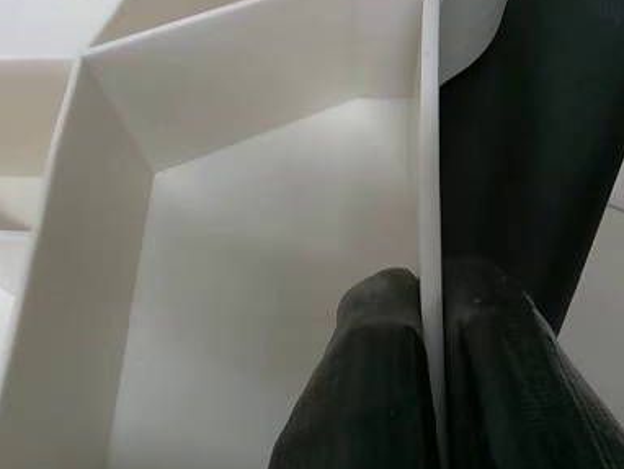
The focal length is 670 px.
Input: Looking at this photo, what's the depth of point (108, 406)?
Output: 14.7 cm.
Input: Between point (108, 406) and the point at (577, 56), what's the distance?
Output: 15.1 cm.
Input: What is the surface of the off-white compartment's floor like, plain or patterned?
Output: It is plain and smooth, with no printed pattern.
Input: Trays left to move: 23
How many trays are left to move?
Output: 23 trays
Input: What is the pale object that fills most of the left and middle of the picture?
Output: It is an off-white open container with dividing walls.
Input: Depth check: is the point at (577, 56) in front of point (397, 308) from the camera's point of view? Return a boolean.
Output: False
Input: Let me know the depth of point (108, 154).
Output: 15.9 cm.
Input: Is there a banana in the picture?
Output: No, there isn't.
